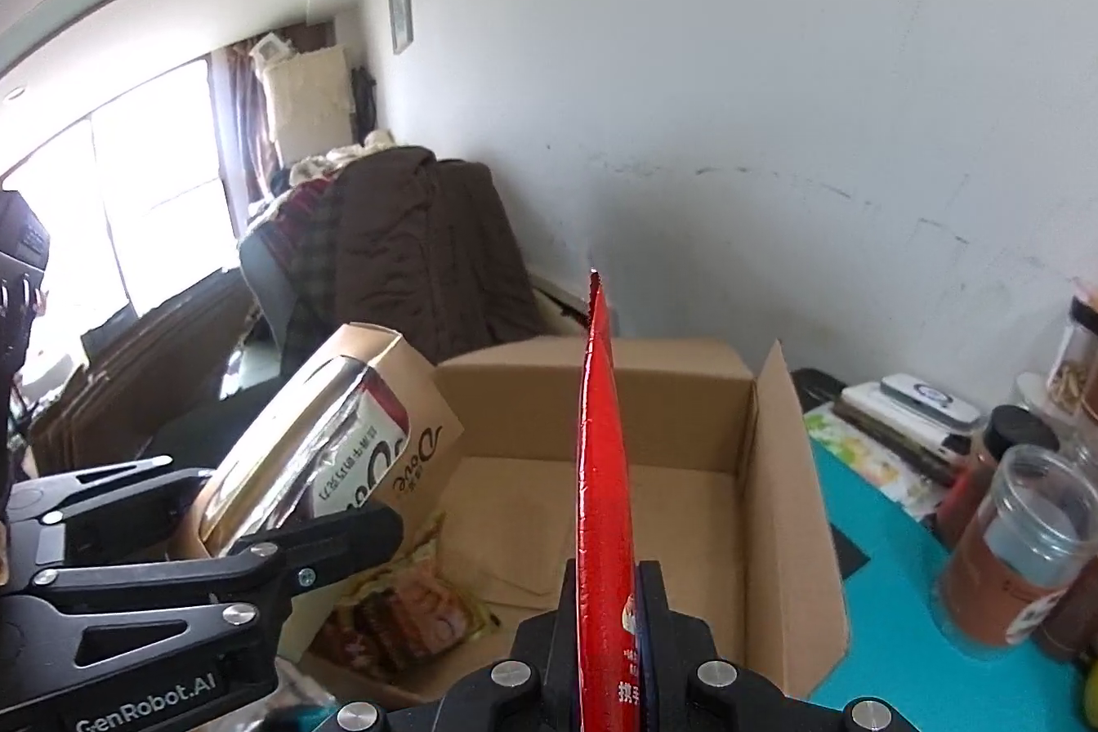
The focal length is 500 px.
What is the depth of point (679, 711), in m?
0.07
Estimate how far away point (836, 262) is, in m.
0.47
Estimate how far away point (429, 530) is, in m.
0.26
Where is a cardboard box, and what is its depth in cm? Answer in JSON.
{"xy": [725, 486], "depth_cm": 37.2}
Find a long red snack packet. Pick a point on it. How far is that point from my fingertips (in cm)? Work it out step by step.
Where the fingertips would meet: at (618, 579), depth ≈ 12.9 cm
Long red snack packet: at (607, 607), depth ≈ 8.4 cm
Forward = object depth - fingertip depth = 8.4 - 12.9 = -4.5 cm
Right of the fingertips ≈ -0.2 cm
Down from the fingertips ≈ -0.8 cm
Total distance = √(forward² + right² + down²) = √((-4.5)² + (-0.2)² + (-0.8)²) = 4.6 cm
